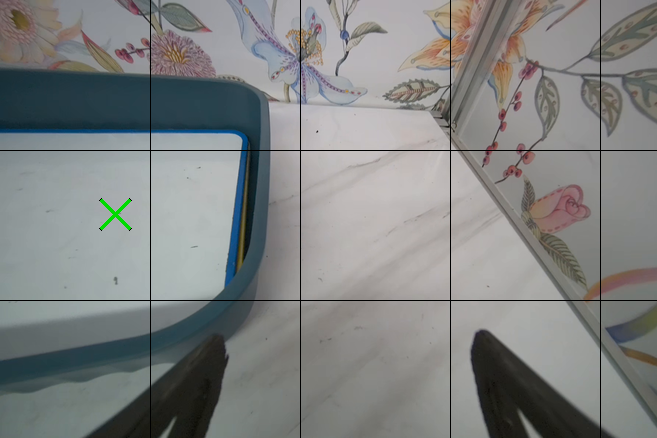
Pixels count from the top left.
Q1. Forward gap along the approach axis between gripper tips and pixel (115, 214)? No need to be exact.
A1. 0.12 meters

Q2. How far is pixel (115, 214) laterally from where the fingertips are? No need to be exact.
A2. left 0.19 meters

